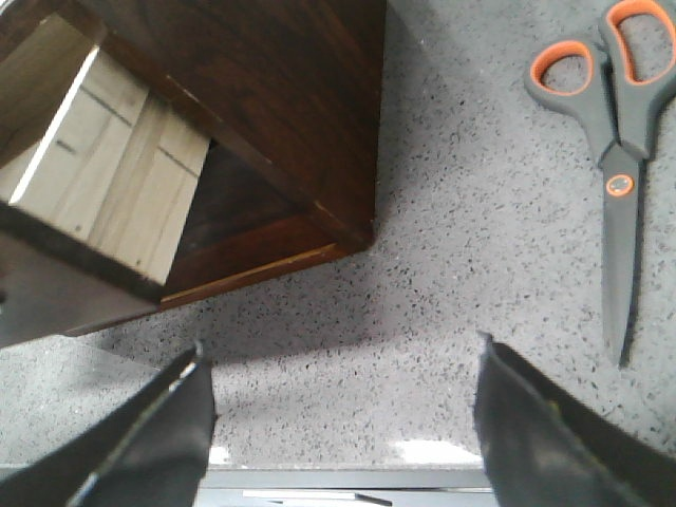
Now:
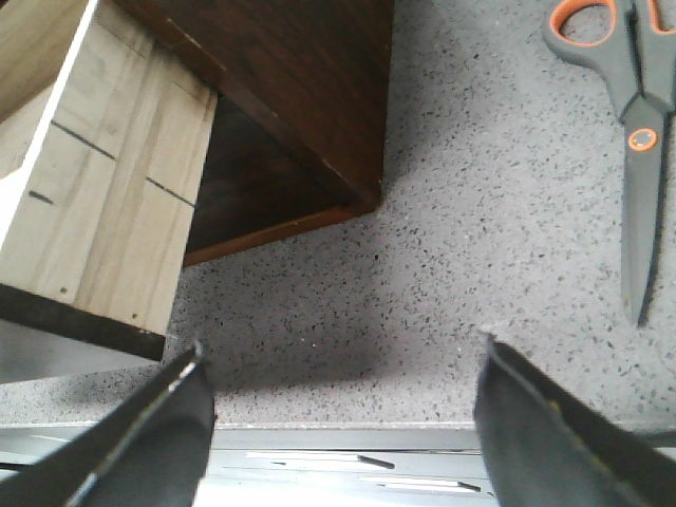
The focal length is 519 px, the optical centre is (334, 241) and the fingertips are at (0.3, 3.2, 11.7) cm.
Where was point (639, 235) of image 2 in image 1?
[619, 277]
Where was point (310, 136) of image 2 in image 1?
[303, 180]
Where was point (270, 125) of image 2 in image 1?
[264, 170]
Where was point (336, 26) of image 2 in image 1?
[328, 75]
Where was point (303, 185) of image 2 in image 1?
[297, 226]
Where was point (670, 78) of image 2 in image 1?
[644, 127]
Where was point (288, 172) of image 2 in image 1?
[282, 214]
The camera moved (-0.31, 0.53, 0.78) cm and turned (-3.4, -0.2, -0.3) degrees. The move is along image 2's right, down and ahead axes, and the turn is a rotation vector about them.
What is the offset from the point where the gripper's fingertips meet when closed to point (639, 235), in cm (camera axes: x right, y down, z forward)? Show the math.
Same point in image 1: (619, 277)
Lens distortion: small
Without the rotation = (619, 277) rotated by (3.4, 0.2, 0.3) degrees = (621, 248)
Disparity in x = 621 − 639 = -18 px
Pixels from centre = 621 − 334 = 287 px
Depth = (focal length × move right − pixels from centre × move ahead) / disparity = (519 × (-0.31) − 287 × 0.78) / (-18) = (-160.89 − 223.86) / (-18) = -384.75 / (-18) = 21.4 cm
Right of the camera = (x − centre x) × depth / focal length = (639 − 334) × 21.4 / 519 = 12.6 cm
Down from the camera = (y − centre y) × depth / focal length = (235 − 241) × 21.4 / 519 = -0.2 cm
Offset = (right, down, depth) − fingertips = (12.6, -0.2, 21.4) − (0.3, 3.2, 11.7) = (12.3, -3.4, 9.7) cm
Between the fingers? no
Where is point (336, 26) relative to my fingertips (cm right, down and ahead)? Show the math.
Same point in image 1: (328, 75)
Lens distortion: small
Without the rotation = (328, 75) rotated by (3.4, 0.2, 0.3) degrees = (331, 40)
Disparity in y = 40 − 26 = 14 px
Pixels from centre = 40 − 241 = -201 px
Depth = (focal length × move down − pixels from centre × move ahead) / disparity = (519 × 0.53 − (-201) × 0.78) / 14 = (275.07 − (-156.78)) / 14 = 431.85 / 14 = 30.8 cm
Right of the camera = (x − centre x) × depth / focal length = (336 − 334) × 30.8 / 519 = 0.1 cm
Down from the camera = (y − centre y) × depth / focal length = (26 − 241) × 30.8 / 519 = -12.8 cm
Offset = (right, down, depth) − fingertips = (0.1, -12.8, 30.8) − (0.3, 3.2, 11.7) = (-0.2, -16.0, 19.1) cm
Between the fingers? no
